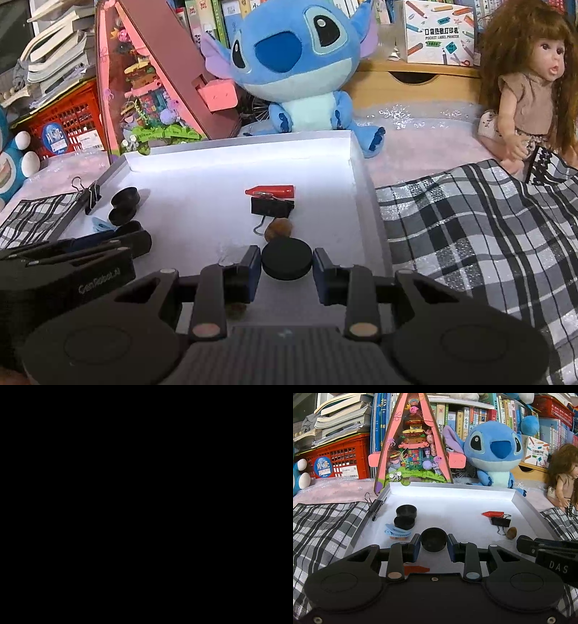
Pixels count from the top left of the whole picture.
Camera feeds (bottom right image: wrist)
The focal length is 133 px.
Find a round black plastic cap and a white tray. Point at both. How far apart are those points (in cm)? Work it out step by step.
Round black plastic cap: pixel (433, 542), depth ≈ 16.0 cm
White tray: pixel (453, 489), depth ≈ 26.9 cm
Difference across the image ≈ 8.7 cm
Depth difference = 26.9 - 16.0 = 10.9 cm
Distance = √(difference across the image² + depth difference²) = √(8.7² + 10.9²) = 13.9 cm
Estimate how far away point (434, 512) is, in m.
0.231
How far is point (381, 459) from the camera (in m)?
0.243
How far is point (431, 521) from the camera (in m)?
0.213
